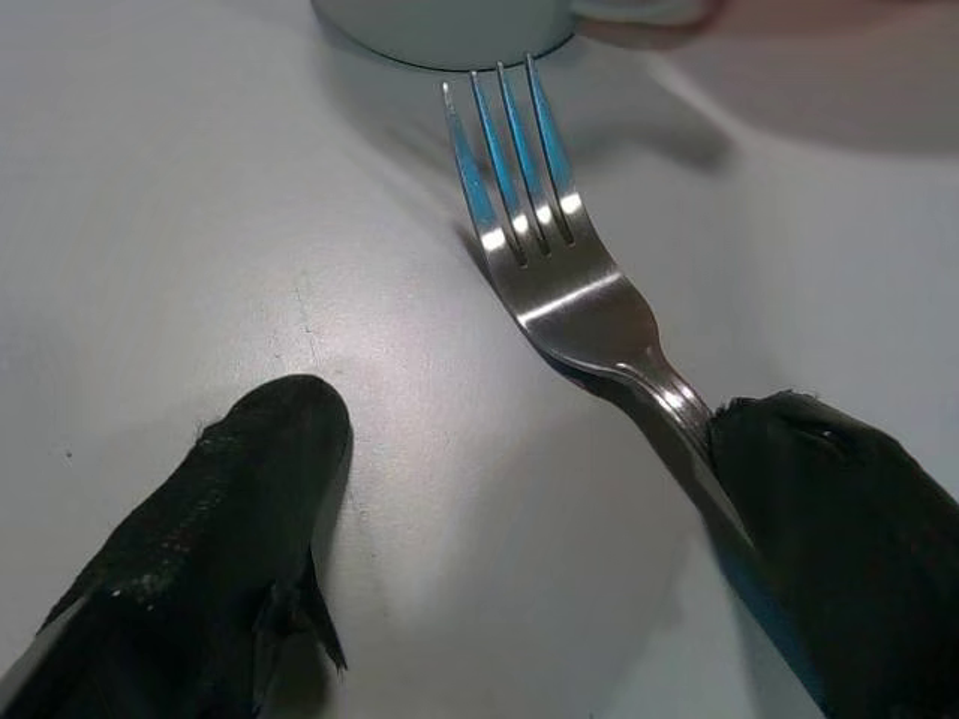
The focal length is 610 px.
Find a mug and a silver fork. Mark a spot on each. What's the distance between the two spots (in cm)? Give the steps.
Mug: at (430, 33), depth ≈ 13.7 cm
Silver fork: at (558, 280), depth ≈ 11.6 cm
Difference in the image plane ≈ 6.5 cm
Depth difference = 13.7 - 11.6 = 2.1 cm
Straight-line distance = √(difference in the image plane² + depth difference²) = √(6.5² + 2.1²) = 6.8 cm
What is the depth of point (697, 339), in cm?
12.2
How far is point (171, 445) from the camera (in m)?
0.11
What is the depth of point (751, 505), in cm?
8.6
